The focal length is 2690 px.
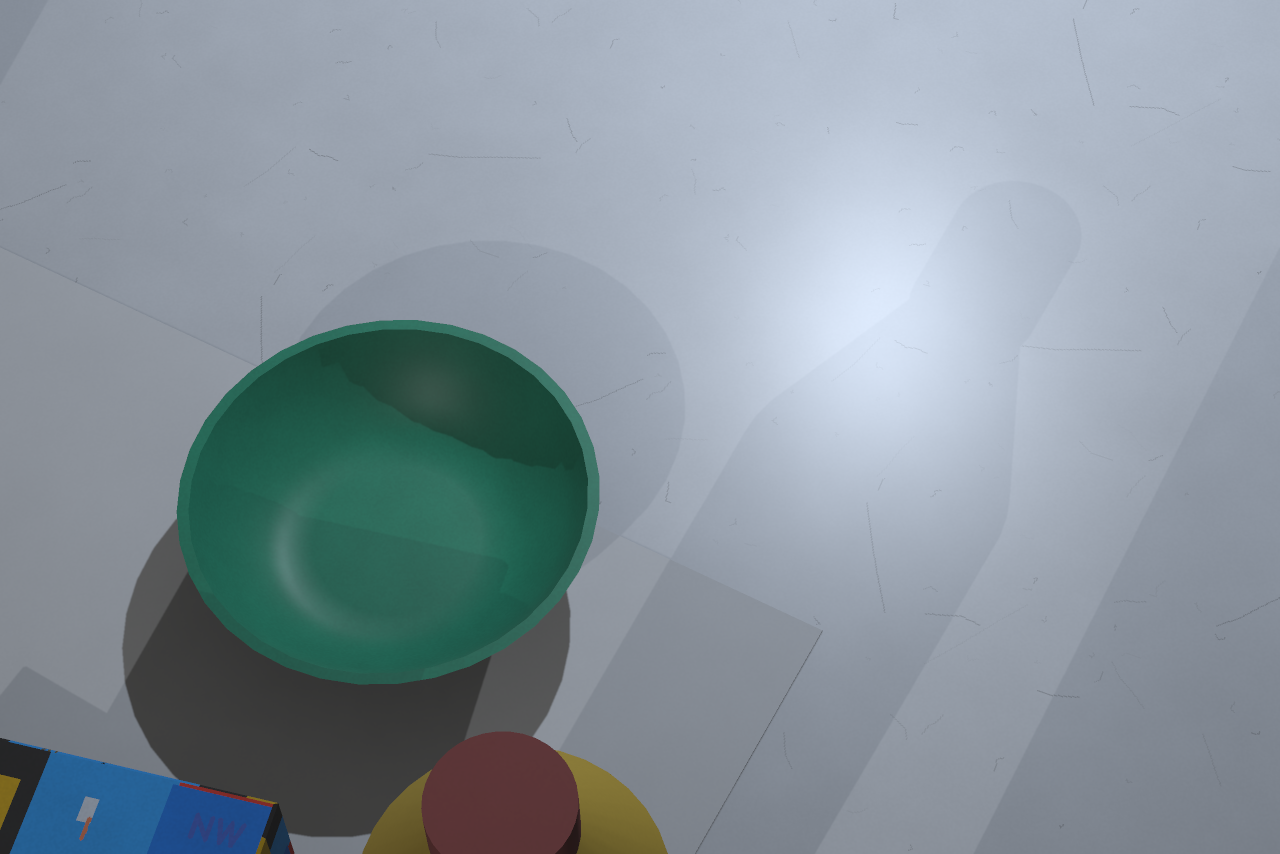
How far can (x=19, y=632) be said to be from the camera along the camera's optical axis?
69.5 cm

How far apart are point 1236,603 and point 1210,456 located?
0.044 metres

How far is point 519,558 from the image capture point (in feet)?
2.285

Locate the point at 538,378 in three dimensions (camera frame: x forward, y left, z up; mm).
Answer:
(701, 26, 13)

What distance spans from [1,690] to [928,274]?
0.275 meters

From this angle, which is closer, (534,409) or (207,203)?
(534,409)

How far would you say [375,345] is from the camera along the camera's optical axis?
712 millimetres

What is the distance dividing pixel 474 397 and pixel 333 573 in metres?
0.060

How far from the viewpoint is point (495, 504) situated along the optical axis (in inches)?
27.88

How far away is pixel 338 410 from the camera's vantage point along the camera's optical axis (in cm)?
71.6

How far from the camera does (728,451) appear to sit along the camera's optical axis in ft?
2.364

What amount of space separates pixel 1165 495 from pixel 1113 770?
8.2cm

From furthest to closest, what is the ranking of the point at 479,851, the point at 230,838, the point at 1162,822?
the point at 1162,822, the point at 230,838, the point at 479,851

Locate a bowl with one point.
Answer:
(388, 502)

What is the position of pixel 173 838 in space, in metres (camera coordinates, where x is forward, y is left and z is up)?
(0.591, 0.103, -0.091)

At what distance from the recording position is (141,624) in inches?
27.39

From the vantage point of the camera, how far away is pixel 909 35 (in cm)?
79.6

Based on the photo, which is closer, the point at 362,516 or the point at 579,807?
the point at 579,807
